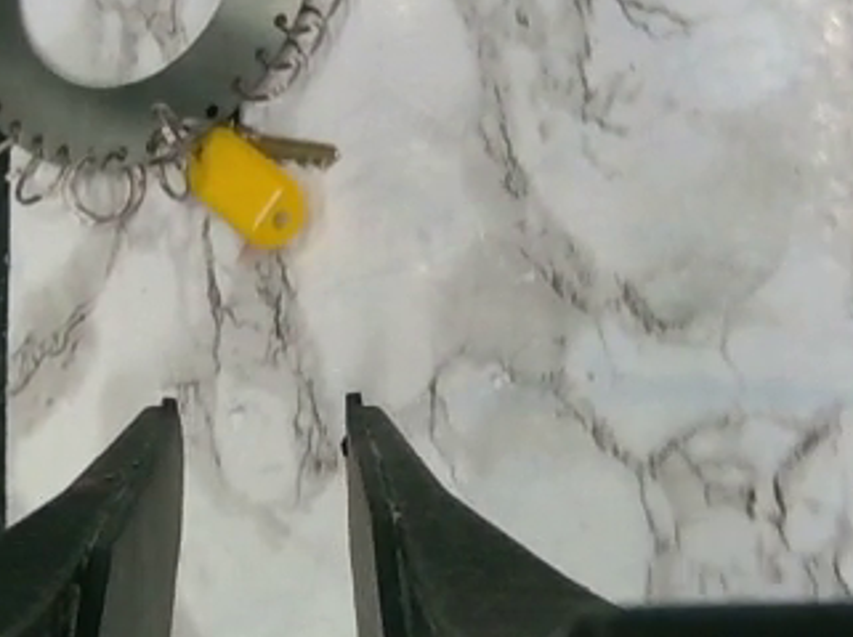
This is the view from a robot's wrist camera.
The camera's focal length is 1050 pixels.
With the gripper opened to 2 inches, will the yellow-tagged key seen at x=240, y=181 fit between the fingers? True or false?
Answer:
True
Depth reading at the yellow-tagged key seen at x=240, y=181? Round it. Write numbers in words.
Answer:
Twelve inches
